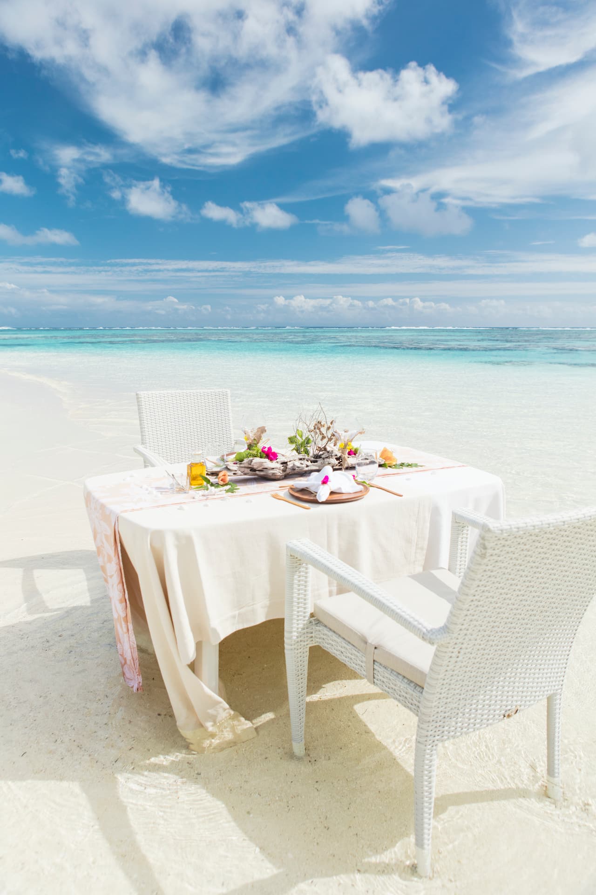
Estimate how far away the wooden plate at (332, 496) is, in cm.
192.8
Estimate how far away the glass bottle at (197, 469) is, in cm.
208.6
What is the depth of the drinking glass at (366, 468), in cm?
214.8
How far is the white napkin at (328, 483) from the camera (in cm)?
197.0
